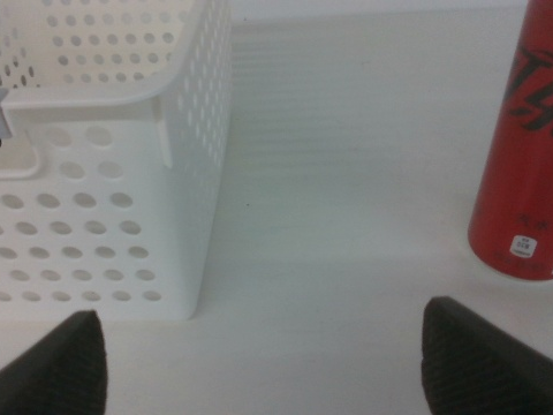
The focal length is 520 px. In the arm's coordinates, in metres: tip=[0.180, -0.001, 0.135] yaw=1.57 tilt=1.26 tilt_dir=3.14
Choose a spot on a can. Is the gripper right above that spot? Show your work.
Can: pixel (550, 137)
Where the gripper would land: below the image
Offset right in the image ≈ 0.122 m
Offset up in the image ≈ 0.114 m
Image right, in the arm's axes = (cos(yaw), sin(yaw)) = (cos(1.57), sin(1.57)) = (0.001, 1.000)
Image up, in the arm's axes = (-sin(yaw), cos(yaw)) = (-1.000, 0.001)
Move = offset right × image right + offset up × image up = 0.122 × (0.001, 1.000) + 0.114 × (-1.000, 0.001) = (-0.114, 0.122) m
New position = tip + move = (0.180, -0.001) + (-0.114, 0.122) = (0.066, 0.121) m
Distance to move = √((-0.114)² + 0.122²) = 0.167 m
Lined up (within 0.02 m)? 0.167 ≥ 0.02, so no
